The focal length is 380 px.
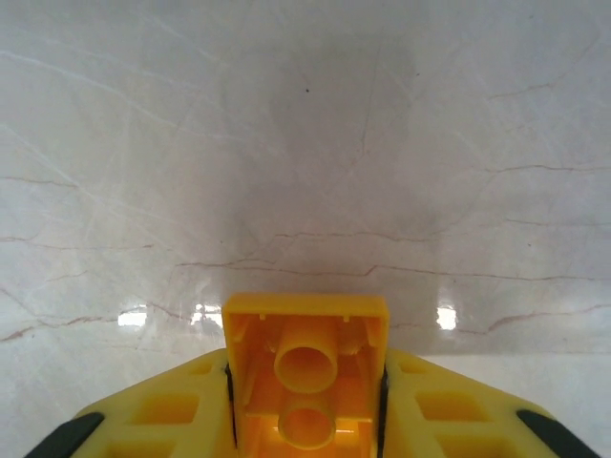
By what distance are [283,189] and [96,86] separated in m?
0.05

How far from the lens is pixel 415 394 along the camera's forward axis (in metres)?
0.07

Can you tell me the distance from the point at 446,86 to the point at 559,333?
0.07m

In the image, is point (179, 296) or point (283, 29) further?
point (179, 296)

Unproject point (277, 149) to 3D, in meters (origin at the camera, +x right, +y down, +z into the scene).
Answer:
(-0.005, -0.018, 0.085)

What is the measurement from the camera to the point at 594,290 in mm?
89

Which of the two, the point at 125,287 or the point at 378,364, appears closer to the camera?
the point at 378,364

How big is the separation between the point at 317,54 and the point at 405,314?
6.5 cm

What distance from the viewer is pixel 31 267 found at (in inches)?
4.03

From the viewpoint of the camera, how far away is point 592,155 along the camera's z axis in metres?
0.08

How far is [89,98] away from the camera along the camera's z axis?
0.09 metres

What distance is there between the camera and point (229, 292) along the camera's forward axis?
0.324ft

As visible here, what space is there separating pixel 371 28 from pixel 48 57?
0.07m

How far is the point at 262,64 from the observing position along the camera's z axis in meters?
0.08

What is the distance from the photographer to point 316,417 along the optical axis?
8.0 cm

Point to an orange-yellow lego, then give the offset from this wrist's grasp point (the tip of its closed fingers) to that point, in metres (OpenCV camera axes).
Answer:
(305,358), offset (0.000, -0.008, -0.014)

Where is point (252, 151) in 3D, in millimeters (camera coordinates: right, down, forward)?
(-11, -18, 86)
